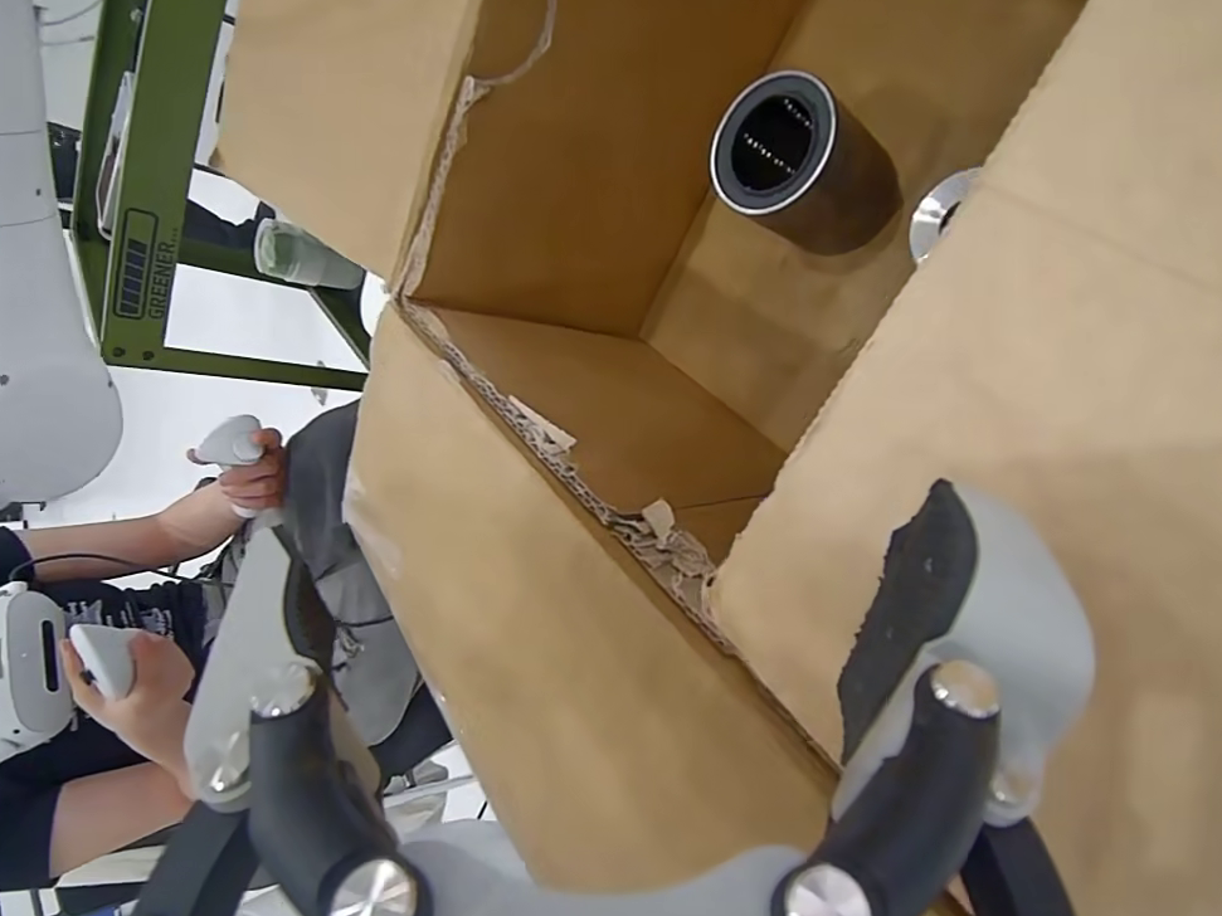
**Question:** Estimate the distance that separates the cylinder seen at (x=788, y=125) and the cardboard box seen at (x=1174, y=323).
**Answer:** Around 185 millimetres, point to point.

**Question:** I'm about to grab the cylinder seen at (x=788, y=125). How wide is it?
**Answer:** Somewhere near 50 millimetres.

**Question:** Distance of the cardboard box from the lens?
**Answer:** It's 82 millimetres away.

